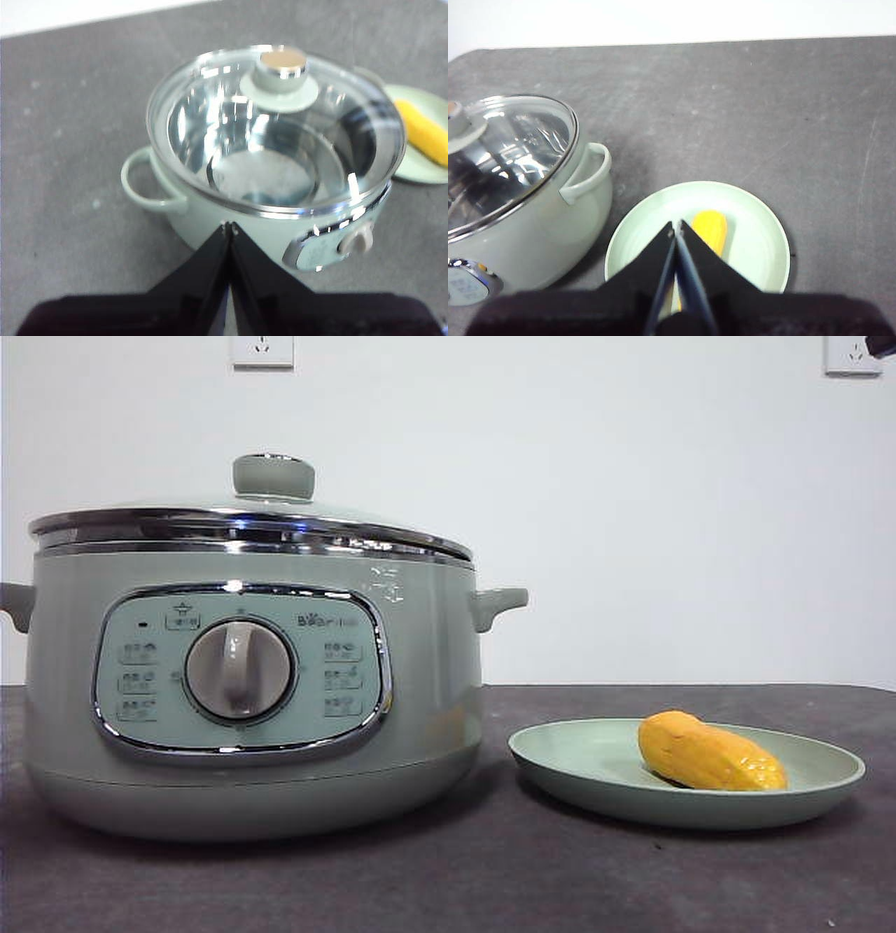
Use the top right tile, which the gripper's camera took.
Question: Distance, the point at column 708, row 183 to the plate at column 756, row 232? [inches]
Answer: ~3.4 inches

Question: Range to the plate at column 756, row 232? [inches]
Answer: ~14.7 inches

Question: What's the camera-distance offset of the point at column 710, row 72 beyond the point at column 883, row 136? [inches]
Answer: ~8.5 inches

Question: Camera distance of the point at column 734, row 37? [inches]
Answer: ~29.2 inches

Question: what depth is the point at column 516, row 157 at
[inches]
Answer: ~18.4 inches

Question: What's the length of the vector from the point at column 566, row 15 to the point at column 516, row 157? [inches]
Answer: ~20.9 inches

